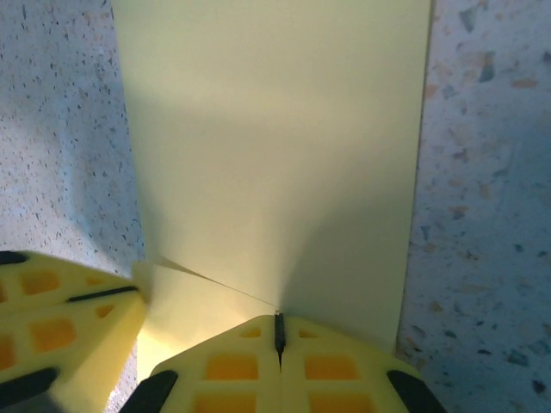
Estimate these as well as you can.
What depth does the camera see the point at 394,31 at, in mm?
62 mm.
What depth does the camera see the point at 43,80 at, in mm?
152 mm.
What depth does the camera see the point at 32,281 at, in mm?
102 mm.
